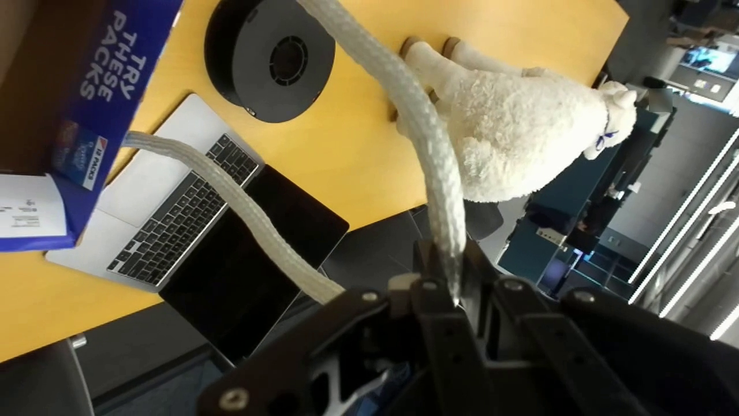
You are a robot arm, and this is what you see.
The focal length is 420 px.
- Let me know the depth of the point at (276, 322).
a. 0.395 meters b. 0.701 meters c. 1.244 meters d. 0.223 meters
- b. 0.701 meters
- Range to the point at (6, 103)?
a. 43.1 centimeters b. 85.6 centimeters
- a. 43.1 centimeters
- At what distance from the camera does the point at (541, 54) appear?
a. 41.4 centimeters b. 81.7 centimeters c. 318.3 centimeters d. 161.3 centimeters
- d. 161.3 centimeters
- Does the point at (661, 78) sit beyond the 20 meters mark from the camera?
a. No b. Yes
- a. No
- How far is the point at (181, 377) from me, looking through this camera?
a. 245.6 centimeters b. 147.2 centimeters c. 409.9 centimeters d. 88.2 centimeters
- a. 245.6 centimeters
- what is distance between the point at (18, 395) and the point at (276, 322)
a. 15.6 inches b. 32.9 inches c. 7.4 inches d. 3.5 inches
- a. 15.6 inches
